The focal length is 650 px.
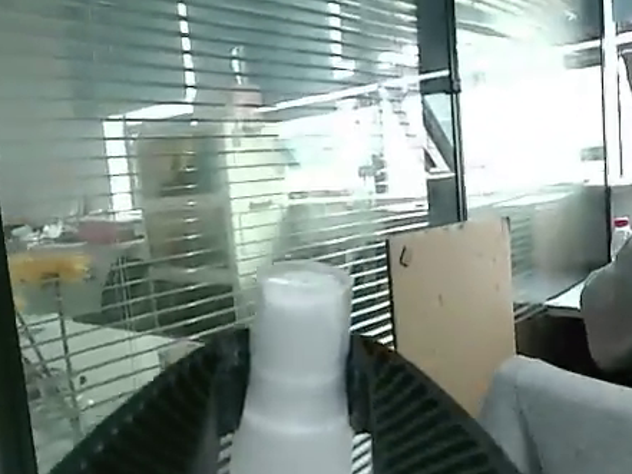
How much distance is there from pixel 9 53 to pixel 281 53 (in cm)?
36.6

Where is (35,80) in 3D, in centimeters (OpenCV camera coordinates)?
(-26.8, -14.9, 61.8)

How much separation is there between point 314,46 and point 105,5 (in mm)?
323

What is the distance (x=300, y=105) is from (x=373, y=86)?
16.3 centimetres

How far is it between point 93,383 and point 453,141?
0.759m

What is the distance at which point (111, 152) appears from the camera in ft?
2.259

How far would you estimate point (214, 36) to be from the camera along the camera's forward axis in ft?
2.569

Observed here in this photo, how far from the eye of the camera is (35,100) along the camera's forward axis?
2.031 feet

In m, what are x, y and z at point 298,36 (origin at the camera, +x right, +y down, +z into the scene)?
(-0.024, -0.272, 0.889)

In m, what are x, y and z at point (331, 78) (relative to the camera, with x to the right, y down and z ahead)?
(0.022, -0.228, 0.939)

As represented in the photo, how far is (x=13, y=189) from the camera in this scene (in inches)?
23.95

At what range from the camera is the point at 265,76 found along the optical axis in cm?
84.7

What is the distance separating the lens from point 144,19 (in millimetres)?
709

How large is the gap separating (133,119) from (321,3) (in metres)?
0.360

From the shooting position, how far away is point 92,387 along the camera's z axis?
686mm

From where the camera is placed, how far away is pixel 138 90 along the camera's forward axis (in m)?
0.705

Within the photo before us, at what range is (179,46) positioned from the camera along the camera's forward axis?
744 millimetres
